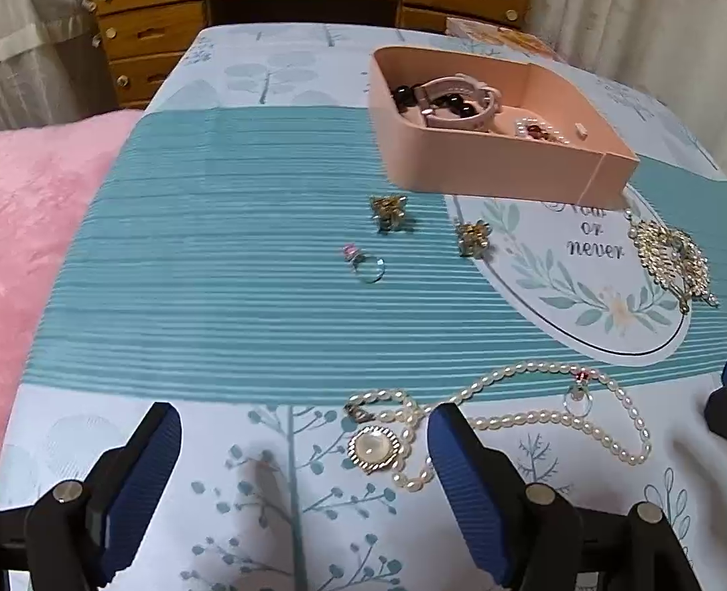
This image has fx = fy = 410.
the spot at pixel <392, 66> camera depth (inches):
11.3
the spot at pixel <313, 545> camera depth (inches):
5.2
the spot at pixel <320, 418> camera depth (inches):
6.4
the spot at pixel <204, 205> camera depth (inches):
8.8
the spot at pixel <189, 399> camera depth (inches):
6.2
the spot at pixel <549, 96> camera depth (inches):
12.2
